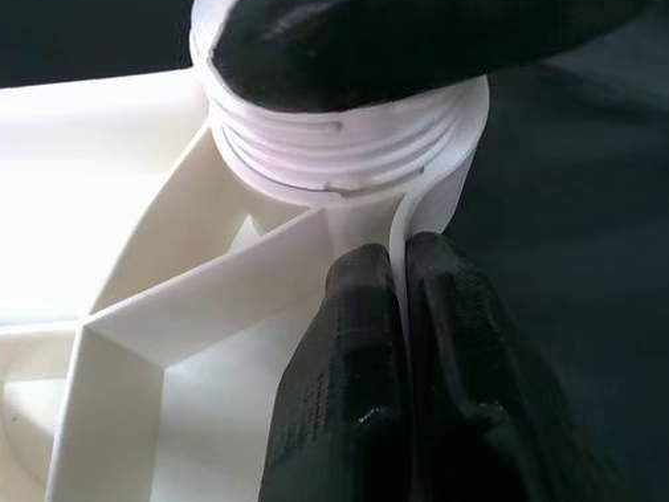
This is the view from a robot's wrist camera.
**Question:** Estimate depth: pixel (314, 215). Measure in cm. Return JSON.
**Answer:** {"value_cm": 9.4}

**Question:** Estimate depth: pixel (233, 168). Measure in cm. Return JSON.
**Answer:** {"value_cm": 10.6}

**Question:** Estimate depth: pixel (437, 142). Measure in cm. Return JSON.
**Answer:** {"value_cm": 9.2}

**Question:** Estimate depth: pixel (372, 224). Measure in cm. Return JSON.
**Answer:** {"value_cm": 9.8}

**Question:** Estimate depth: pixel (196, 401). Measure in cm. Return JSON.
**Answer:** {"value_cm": 13.4}

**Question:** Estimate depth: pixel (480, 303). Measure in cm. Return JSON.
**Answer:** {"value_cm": 6.8}

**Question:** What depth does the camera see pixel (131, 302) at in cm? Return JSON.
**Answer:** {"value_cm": 11.0}

